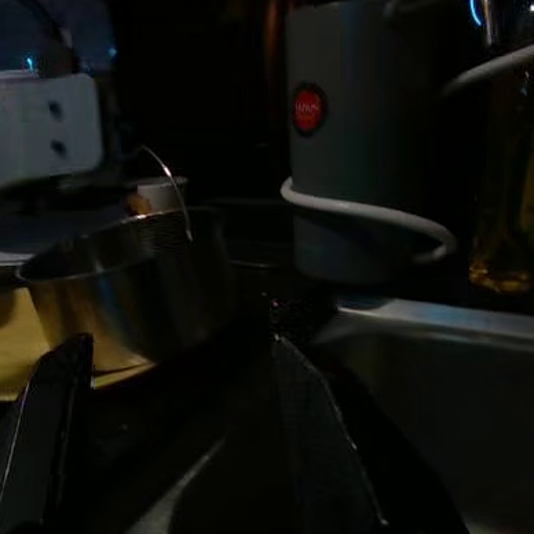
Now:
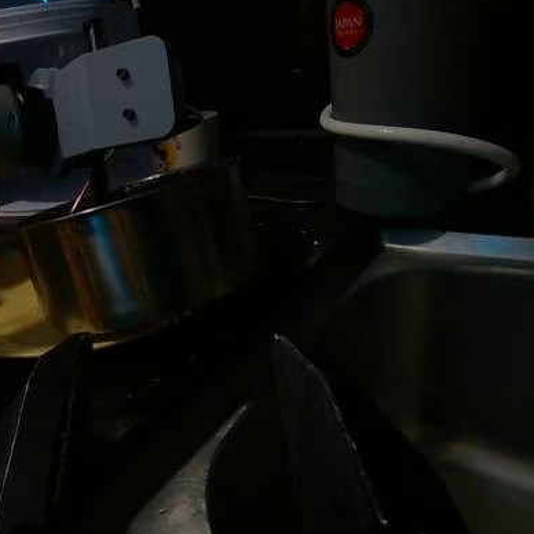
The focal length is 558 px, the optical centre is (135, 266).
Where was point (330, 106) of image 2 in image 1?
[290, 179]
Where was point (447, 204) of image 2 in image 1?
[395, 274]
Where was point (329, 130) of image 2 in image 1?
[289, 200]
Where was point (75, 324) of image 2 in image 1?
hidden
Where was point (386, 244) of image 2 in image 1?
[339, 308]
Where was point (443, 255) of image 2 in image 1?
[391, 320]
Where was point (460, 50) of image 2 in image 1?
[404, 138]
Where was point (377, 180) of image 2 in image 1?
[332, 249]
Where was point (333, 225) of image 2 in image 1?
[292, 288]
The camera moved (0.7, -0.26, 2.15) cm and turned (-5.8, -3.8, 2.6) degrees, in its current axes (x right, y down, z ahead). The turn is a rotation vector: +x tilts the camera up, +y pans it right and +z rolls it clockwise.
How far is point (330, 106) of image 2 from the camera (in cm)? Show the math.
In image 1: (290, 179)
Lens distortion: small
Corrected for the turn = (290, 179) rotated by (5.8, 3.8, -2.6) degrees = (329, 109)
Disparity in y = 109 - 106 = 3 px, too small to triangulate
Estimated depth ~ 49.5 cm
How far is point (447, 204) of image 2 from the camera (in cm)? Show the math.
In image 1: (395, 274)
Lens distortion: small
Corrected for the turn = (395, 274) rotated by (5.8, 3.8, -2.6) degrees = (442, 204)
Disparity in x = 442 - 447 = -5 px, too small to triangulate
Estimated depth ~ 45.9 cm
